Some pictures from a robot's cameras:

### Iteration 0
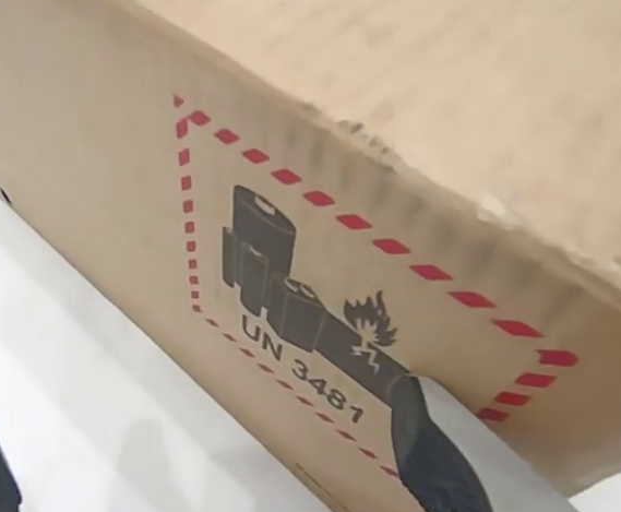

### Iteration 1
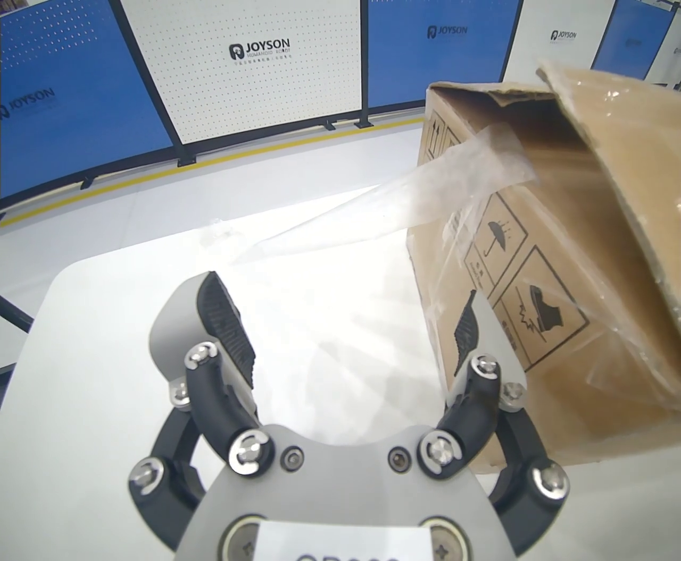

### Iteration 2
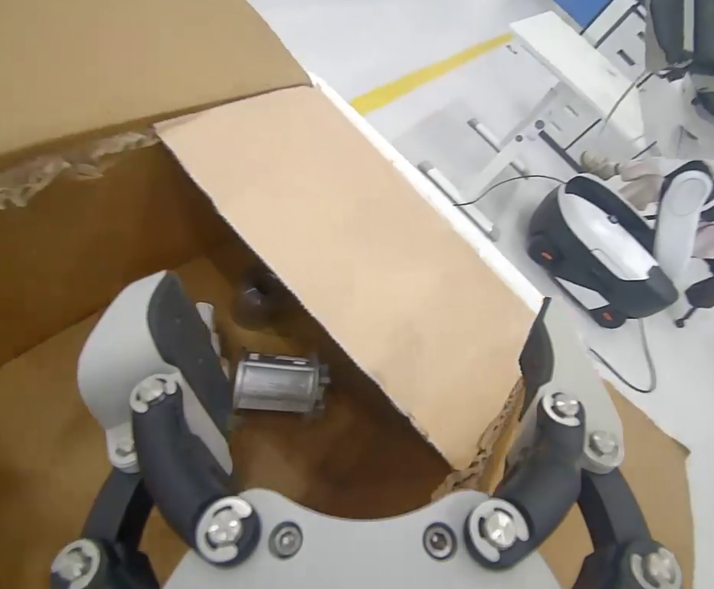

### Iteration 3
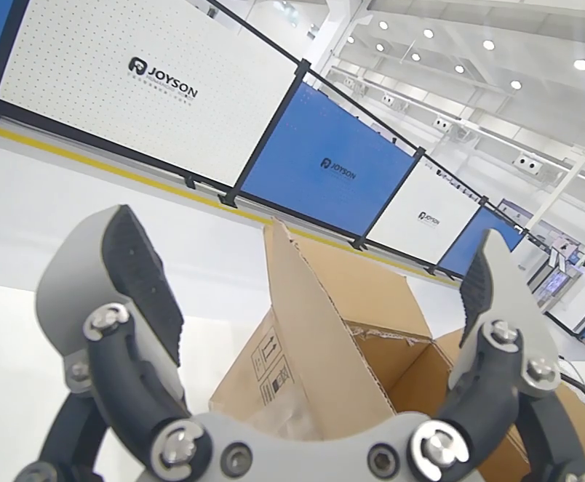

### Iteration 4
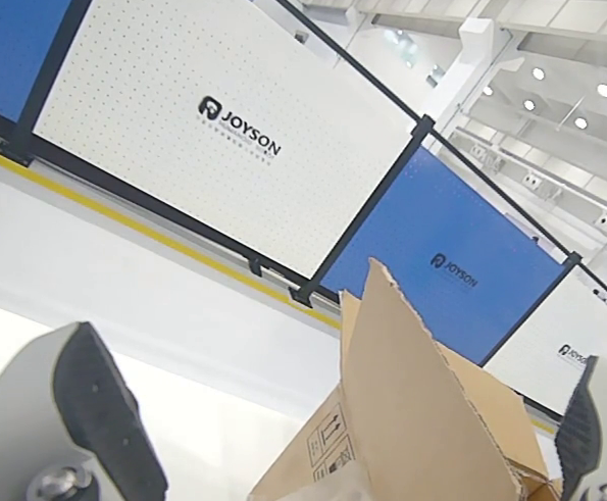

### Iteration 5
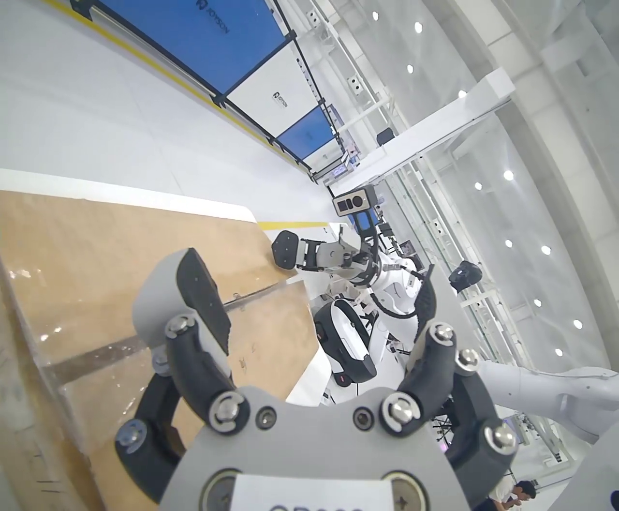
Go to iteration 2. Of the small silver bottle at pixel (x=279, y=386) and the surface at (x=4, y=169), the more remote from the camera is the small silver bottle at pixel (x=279, y=386).
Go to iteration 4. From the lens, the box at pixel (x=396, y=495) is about 261 mm away.
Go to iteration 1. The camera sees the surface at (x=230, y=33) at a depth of 1499 mm.
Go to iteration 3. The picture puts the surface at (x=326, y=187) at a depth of 3042 mm.
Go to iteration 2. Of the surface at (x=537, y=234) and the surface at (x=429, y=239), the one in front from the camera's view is the surface at (x=429, y=239).
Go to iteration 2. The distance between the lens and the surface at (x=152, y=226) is 237 mm.
